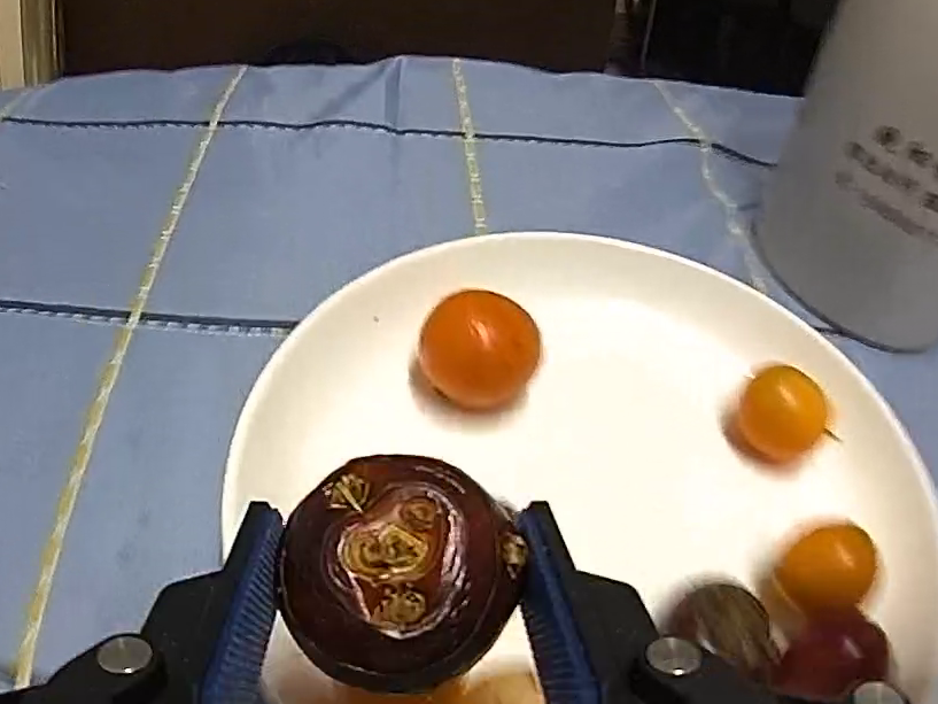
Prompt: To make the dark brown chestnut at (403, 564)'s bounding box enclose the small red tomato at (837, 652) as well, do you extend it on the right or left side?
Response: right

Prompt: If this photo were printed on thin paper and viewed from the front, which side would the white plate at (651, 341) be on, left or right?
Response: right

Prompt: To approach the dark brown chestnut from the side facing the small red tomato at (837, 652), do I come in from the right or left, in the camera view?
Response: right

